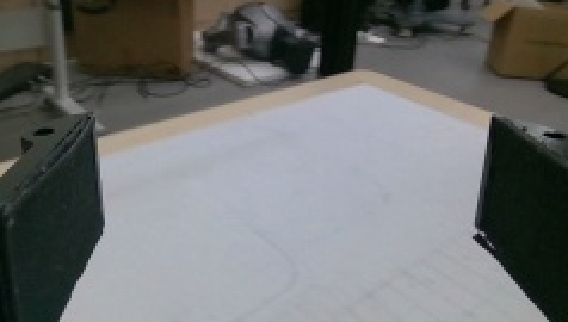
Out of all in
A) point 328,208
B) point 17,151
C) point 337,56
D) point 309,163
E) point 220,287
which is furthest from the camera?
point 17,151

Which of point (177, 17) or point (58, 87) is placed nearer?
point (58, 87)

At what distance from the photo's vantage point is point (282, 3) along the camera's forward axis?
334.5cm

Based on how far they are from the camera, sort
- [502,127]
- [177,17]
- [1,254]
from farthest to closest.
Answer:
[177,17]
[502,127]
[1,254]

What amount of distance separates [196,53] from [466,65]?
1505mm

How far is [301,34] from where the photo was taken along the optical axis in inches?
101.15

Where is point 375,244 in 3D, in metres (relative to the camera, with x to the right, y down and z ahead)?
(0.066, 0.061, 0.394)

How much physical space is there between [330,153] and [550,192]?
0.43m

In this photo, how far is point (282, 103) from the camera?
0.62m

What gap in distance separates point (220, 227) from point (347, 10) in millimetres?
1182

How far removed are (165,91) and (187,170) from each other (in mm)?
1905

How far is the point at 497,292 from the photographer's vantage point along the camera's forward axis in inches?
14.21

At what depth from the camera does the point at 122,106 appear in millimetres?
2112

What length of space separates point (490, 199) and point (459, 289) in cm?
27.9

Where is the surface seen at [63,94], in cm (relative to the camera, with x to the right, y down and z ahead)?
(-87.0, -26.2, 196.0)

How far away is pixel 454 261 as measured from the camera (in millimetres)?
384

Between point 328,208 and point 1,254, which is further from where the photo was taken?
point 328,208

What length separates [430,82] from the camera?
2679 mm

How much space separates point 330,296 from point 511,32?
2.71 m

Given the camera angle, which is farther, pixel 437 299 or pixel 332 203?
pixel 332 203

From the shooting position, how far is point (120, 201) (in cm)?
41.0

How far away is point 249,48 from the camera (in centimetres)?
259.0

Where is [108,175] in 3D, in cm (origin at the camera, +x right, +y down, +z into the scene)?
(-15.4, 1.2, 44.4)
